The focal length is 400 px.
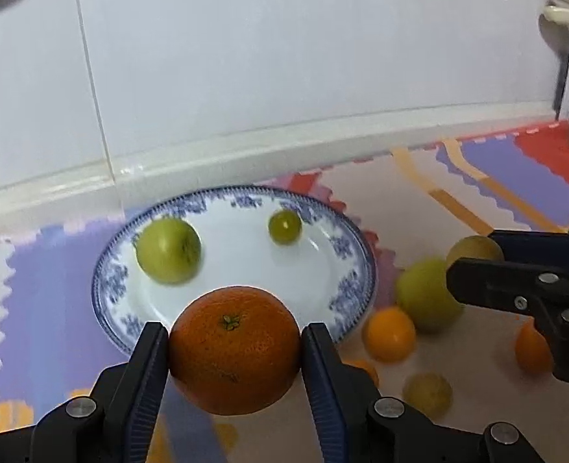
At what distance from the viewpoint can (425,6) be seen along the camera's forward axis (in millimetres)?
388

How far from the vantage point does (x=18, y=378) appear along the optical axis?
217 mm

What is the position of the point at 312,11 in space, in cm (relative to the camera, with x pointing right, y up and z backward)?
(3.3, 21.3, -34.6)

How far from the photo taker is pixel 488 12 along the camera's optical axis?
424 mm

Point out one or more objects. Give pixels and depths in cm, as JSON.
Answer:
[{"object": "plate", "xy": [343, 239], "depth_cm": 33.0}, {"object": "orange", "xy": [234, 349], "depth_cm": 10.1}]

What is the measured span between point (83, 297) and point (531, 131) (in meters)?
0.664

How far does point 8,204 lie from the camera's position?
315 mm

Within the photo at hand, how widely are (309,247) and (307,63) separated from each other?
187 millimetres

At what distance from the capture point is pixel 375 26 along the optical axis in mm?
380

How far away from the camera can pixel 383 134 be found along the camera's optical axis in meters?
0.445

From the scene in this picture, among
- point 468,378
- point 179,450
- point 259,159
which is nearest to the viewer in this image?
point 179,450

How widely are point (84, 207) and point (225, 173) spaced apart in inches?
5.68

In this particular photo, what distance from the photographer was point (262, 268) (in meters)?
0.315

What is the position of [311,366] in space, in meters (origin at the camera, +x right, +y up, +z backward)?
(0.008, -0.035, -0.099)

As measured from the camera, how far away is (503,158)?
48.6 cm

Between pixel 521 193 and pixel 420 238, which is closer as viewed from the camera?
pixel 420 238

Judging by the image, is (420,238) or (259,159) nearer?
(420,238)

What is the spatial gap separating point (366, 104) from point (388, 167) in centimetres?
7.6
